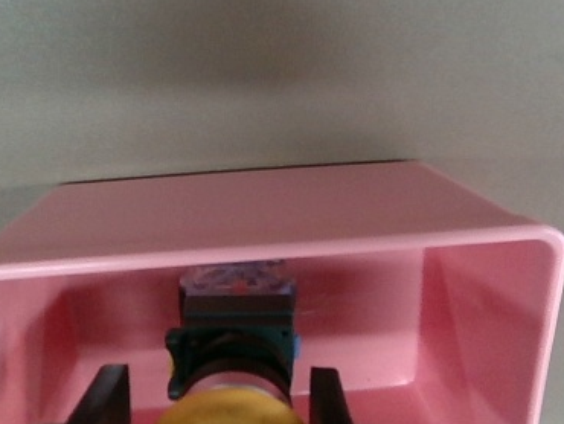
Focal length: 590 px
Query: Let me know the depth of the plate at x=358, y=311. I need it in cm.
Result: I don't see the plate anywhere in the frame.
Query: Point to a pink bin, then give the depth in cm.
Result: x=471, y=307, 18 cm
